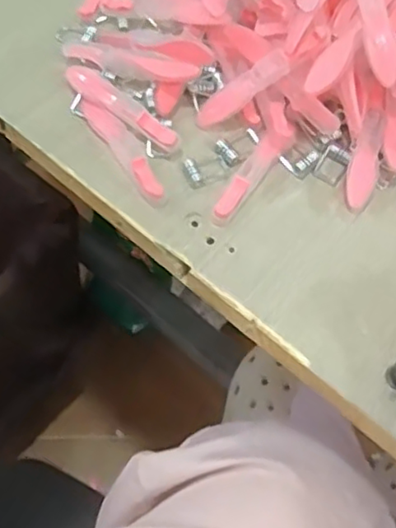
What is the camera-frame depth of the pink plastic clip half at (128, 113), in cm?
33.4
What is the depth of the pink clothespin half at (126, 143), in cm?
32.6
